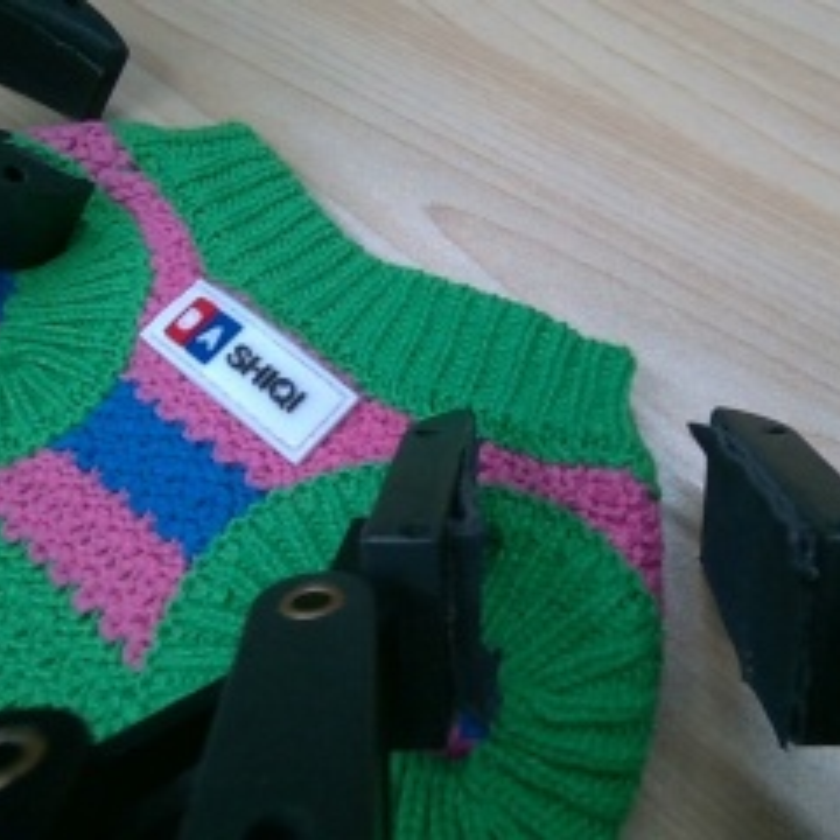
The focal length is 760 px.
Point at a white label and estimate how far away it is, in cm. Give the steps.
Position in the image: (222, 344)
Opposite edges: (222, 401), (279, 330)
Span in pixels = √((279 - 222)² + (401 - 330)²) = 91 px
Real span ≈ 1.4 cm
Distance from the camera = focal length · real span / span in pixels = 760 · 1.4 / 91 = 11.7 cm
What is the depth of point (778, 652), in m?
0.074
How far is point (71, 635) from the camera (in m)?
0.091
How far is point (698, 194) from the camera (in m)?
0.141
